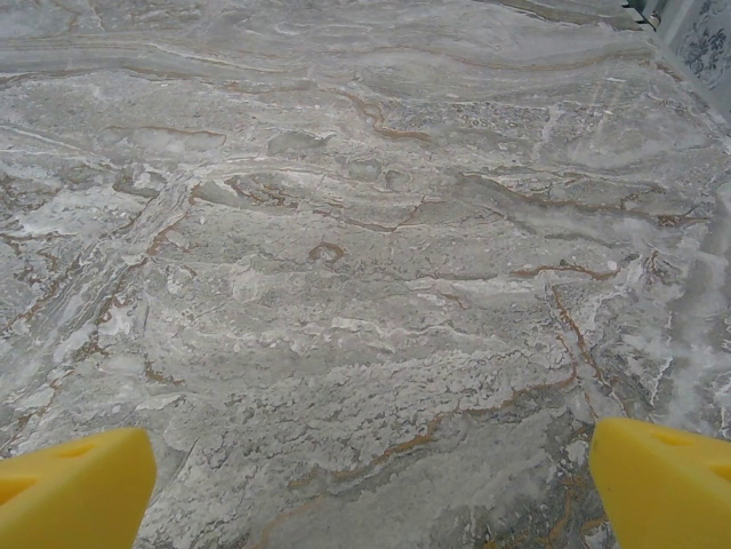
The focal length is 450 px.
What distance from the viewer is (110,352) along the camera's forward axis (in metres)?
0.164

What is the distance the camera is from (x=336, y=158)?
23.0 centimetres

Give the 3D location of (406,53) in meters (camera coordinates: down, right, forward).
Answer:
(-0.147, 0.026, 0.296)

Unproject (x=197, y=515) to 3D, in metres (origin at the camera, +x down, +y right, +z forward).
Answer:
(0.072, -0.051, 0.132)

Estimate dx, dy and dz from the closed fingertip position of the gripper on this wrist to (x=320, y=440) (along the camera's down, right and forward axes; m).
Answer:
(0.019, -0.016, 0.052)

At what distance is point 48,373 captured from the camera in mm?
159

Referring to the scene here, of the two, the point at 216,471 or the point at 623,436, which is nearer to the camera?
the point at 623,436

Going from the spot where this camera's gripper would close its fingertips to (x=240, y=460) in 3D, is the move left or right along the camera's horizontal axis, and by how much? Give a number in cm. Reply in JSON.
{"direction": "left", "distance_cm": 4.2}

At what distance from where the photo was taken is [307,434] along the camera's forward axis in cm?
14.7

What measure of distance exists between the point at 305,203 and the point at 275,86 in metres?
0.102

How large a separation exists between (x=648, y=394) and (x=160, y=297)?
0.187 m

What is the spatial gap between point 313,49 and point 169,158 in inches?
5.12

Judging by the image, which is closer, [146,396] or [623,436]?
[623,436]

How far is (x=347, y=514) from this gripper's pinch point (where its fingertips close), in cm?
5.4

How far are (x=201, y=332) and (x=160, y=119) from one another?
0.476 ft

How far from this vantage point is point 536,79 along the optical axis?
0.914 ft

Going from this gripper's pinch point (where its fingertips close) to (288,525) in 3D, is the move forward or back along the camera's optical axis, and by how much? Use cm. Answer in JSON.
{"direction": "forward", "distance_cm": 3.7}

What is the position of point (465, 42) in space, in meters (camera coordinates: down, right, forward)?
(-0.159, 0.067, 0.305)

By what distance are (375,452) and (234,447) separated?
46 mm

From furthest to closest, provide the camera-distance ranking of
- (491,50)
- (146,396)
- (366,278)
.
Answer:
(491,50), (366,278), (146,396)

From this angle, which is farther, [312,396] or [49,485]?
[312,396]

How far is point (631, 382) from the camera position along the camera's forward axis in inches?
6.27

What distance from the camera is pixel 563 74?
283mm

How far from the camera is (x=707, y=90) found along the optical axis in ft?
0.900

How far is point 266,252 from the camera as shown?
0.193 meters

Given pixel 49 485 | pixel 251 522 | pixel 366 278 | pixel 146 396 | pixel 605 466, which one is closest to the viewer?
pixel 49 485

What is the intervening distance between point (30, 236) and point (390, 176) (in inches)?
6.56
